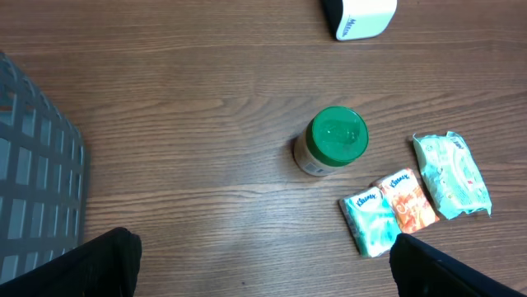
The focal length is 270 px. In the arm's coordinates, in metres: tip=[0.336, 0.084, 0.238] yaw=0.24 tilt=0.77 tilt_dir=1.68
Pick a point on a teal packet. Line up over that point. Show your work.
Teal packet: at (450, 173)
Spot straight below the gripper: (237, 236)
Offset right in the picture ≈ 0.284 m
Offset up in the picture ≈ 0.083 m
Picture right, in the arm's axes = (cos(yaw), sin(yaw)) = (cos(0.24), sin(0.24)) = (0.971, 0.238)
Picture up, in the arm's axes = (-sin(yaw), cos(yaw)) = (-0.238, 0.971)
Move = offset right * picture right + offset up * picture up = 0.284 * (0.971, 0.238) + 0.083 * (-0.238, 0.971) = (0.256, 0.148) m
Target = tip + move = (0.336, 0.084) + (0.256, 0.148) = (0.592, 0.232) m
Length of the move = sqrt(0.256^2 + 0.148^2) = 0.296 m
Lined up to begin with (within 0.02 m)? 0.296 >= 0.02, so no
